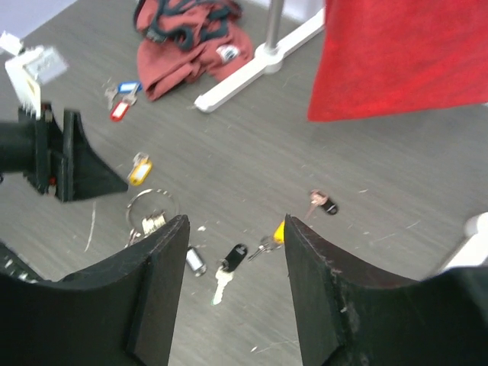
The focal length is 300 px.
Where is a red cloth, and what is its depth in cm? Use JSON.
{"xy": [165, 66], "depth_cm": 57.6}
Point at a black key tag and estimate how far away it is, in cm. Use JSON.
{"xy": [234, 258], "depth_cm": 44.6}
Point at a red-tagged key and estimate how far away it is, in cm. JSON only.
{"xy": [117, 113], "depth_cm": 55.9}
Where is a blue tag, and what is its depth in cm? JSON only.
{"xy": [126, 87], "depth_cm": 58.4}
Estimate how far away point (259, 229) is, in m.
0.470
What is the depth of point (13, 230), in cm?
46.5
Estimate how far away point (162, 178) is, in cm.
50.5
